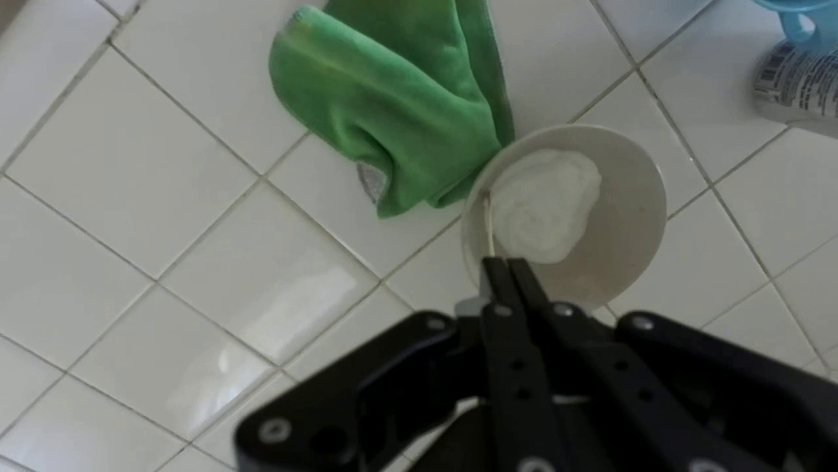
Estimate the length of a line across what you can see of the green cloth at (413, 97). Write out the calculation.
True size: about 12.7 cm
Edge pixels: (301, 121), (503, 79)
Apparent size = sqrt((503 - 301)^2 + (121 - 79)^2) = 206 px
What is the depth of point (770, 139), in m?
0.336
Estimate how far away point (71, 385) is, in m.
0.372
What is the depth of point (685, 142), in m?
0.332
